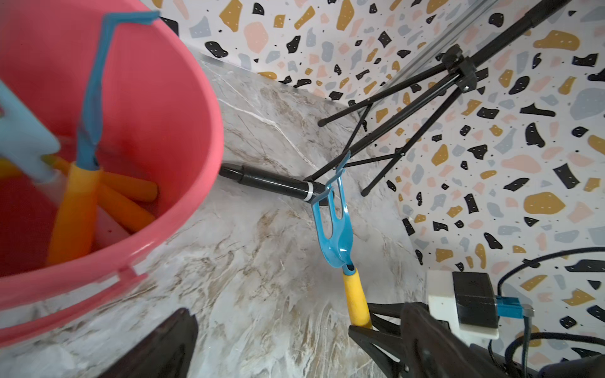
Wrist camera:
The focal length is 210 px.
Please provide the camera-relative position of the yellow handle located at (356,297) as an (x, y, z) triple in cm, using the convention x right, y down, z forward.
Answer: (6.1, 10.0, 22.6)
